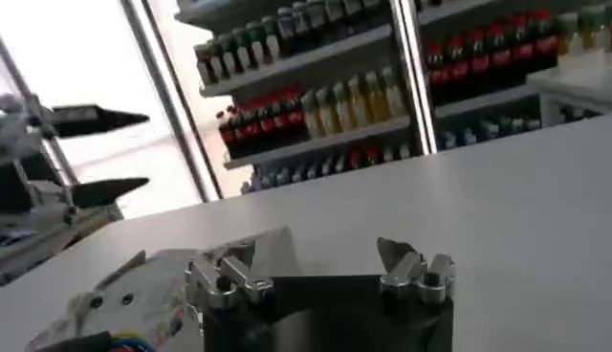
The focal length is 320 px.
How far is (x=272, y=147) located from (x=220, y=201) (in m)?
0.784

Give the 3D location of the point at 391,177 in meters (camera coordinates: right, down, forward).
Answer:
(0.140, -0.008, 0.541)

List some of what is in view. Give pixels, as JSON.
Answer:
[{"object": "shirt", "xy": [142, 286]}]

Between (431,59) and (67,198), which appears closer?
(67,198)

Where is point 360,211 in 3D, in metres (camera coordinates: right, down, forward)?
(0.073, 0.042, 0.453)

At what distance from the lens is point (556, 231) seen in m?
0.292

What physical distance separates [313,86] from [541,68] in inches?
38.36

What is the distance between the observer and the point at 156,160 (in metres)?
2.461

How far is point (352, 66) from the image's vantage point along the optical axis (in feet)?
5.176

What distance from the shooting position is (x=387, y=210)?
16.98 inches

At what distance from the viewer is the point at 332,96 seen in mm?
1370

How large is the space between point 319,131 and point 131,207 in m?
2.100

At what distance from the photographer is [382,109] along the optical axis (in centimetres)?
130.6

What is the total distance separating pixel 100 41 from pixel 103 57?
4.21 inches

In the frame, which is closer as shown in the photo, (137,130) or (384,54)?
(384,54)

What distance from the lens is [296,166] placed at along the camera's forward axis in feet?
5.419

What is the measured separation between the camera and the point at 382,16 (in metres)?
1.241
